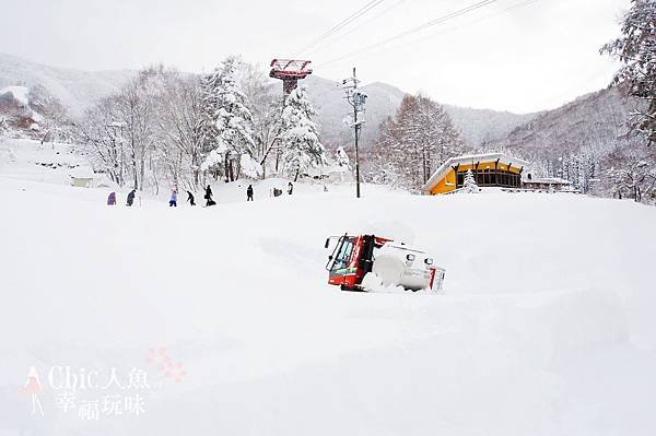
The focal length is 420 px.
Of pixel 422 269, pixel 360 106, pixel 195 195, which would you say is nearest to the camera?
pixel 422 269

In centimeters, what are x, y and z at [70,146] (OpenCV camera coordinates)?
(-4105, -1133, 6619)

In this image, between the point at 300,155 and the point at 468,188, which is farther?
the point at 300,155

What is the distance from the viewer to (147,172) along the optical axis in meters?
55.3

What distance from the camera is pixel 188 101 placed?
44688 millimetres

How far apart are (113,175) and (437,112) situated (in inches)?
1643

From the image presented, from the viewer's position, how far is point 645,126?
17.7 metres

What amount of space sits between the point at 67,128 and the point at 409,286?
3424 inches

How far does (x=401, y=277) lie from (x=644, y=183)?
14.7 meters

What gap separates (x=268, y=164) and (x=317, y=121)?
28.5ft

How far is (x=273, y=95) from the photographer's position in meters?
54.8

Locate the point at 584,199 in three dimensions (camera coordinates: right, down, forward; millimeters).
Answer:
(13788, -1000, 22328)

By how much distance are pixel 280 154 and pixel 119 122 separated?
1824 cm

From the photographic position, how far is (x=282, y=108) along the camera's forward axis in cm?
4834

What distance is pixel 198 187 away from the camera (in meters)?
45.5

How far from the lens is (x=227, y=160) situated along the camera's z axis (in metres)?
44.2

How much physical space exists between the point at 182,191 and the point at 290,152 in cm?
1305

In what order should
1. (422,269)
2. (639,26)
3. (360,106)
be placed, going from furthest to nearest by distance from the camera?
(360,106), (639,26), (422,269)

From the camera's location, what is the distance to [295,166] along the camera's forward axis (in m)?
44.5

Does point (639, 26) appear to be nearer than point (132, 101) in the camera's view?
Yes

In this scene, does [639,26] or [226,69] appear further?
[226,69]

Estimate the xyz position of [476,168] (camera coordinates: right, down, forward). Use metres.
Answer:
(15.09, -5.01, 42.28)

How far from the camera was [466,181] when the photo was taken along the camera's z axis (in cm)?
3572
